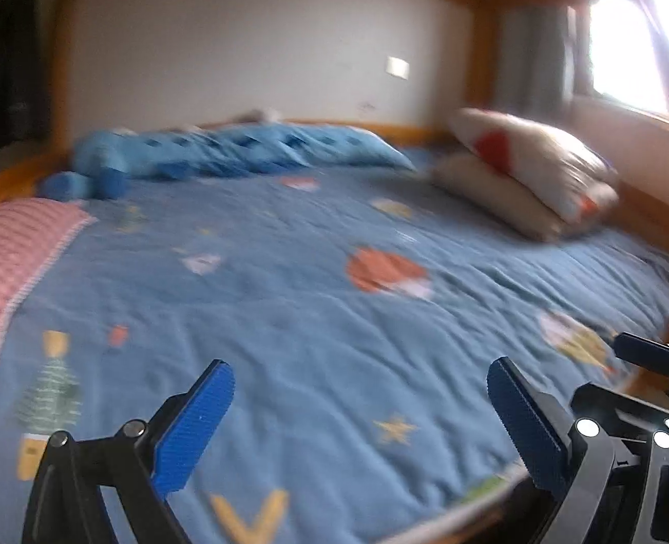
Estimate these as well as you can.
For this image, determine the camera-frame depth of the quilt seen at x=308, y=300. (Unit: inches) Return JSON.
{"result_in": 18}
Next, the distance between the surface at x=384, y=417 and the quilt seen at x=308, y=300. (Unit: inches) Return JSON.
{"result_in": 8}
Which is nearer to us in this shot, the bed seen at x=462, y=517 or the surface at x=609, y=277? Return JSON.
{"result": "bed seen at x=462, y=517"}
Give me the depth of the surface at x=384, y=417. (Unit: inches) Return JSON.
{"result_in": 11}
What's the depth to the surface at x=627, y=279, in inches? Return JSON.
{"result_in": 20}
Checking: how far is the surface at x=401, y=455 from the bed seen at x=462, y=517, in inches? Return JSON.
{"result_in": 4}
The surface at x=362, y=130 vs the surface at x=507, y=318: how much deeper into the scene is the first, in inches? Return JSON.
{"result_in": 31}
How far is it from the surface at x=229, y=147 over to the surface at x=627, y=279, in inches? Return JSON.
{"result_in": 51}
